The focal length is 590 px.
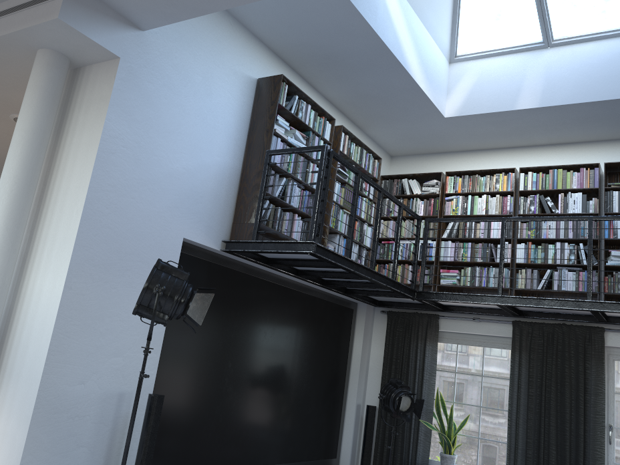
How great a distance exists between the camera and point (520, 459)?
6.34 metres

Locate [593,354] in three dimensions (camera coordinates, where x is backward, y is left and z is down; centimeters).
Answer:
(-623, -295, 126)

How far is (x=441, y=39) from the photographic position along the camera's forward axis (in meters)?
6.56

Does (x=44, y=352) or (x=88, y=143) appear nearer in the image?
(x=44, y=352)

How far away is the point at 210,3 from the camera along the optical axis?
13.0 feet

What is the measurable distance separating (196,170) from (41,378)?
1.99 metres

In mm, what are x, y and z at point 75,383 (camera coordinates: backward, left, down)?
(-3974, 1557, 997)

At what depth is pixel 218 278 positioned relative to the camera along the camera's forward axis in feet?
17.5

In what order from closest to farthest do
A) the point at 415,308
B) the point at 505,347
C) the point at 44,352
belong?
1. the point at 44,352
2. the point at 505,347
3. the point at 415,308

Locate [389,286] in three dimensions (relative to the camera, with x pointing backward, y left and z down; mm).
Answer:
(-5904, -785, 538)

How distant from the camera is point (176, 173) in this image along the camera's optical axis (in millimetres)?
4735

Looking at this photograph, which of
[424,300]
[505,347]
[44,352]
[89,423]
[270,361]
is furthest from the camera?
[505,347]

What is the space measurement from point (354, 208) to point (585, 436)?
341 centimetres

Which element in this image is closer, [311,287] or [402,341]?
[311,287]

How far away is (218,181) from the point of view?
517cm

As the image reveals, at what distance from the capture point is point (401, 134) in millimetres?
7434

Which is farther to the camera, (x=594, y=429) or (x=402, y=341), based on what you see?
(x=402, y=341)

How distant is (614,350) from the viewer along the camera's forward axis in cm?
635

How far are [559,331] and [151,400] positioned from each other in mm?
4411

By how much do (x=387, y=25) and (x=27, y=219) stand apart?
3532 mm

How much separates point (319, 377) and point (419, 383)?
122cm

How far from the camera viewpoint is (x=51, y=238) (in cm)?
410

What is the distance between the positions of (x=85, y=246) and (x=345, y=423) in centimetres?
443
